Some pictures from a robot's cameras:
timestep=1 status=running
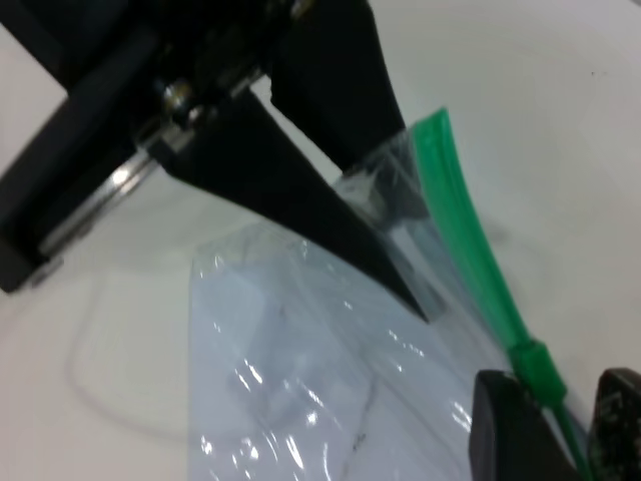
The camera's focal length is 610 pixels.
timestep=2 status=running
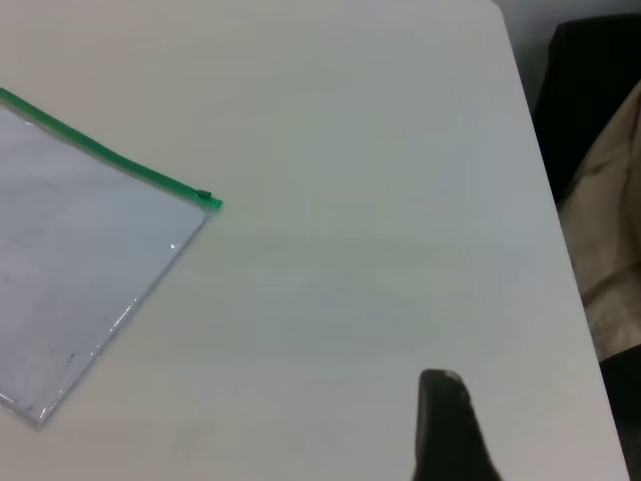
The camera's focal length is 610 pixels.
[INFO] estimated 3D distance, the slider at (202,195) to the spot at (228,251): 5.7 centimeters
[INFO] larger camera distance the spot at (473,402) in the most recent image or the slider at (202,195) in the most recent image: The slider at (202,195) in the most recent image
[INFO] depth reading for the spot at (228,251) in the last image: 48.8 centimeters
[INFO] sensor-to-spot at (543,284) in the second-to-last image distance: 25.8 centimeters
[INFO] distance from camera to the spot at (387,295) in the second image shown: 47.9 centimeters
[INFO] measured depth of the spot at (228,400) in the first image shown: 27.3 centimeters
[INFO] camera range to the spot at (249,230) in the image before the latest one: 30.9 centimeters
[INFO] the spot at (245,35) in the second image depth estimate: 61.7 centimeters
